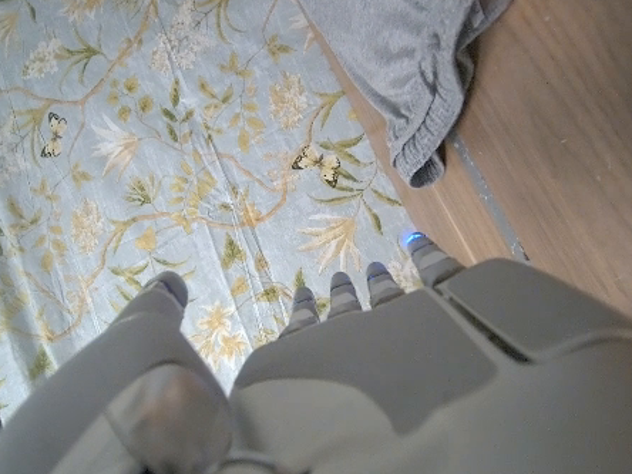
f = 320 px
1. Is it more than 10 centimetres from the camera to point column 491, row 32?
Yes
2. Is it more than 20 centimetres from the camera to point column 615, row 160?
No
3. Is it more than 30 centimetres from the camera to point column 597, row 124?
No
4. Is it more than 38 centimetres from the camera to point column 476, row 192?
No
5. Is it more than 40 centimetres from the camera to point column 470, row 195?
No
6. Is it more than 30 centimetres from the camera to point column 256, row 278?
Yes
